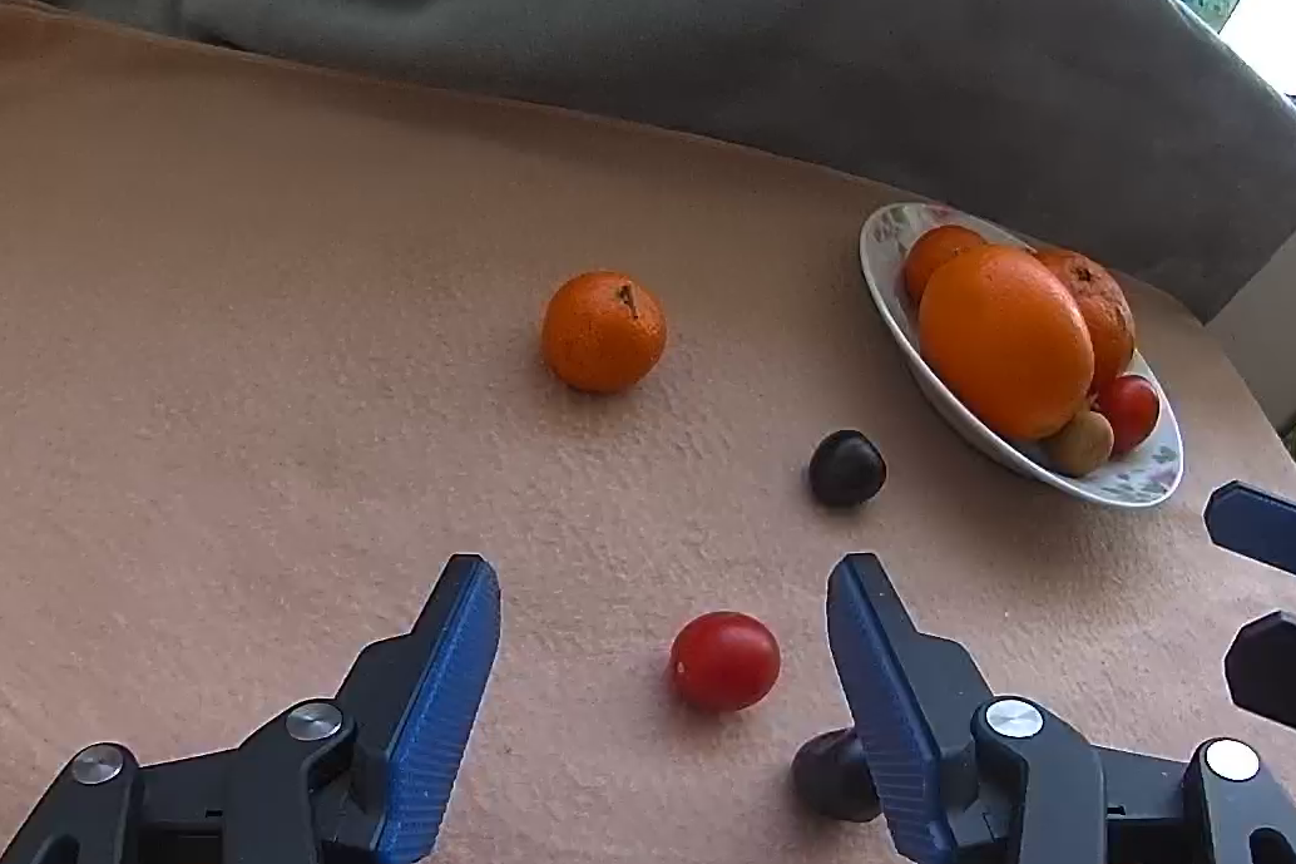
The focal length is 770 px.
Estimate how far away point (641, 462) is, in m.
0.22
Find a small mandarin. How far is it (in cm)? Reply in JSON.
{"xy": [604, 331], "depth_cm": 21.9}
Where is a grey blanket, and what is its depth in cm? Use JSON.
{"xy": [617, 36], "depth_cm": 28.7}
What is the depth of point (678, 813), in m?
0.15
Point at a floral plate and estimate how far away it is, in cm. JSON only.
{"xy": [1137, 487], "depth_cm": 26.6}
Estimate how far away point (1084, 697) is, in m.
0.21
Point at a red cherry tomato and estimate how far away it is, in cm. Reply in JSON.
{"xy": [723, 661], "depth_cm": 16.6}
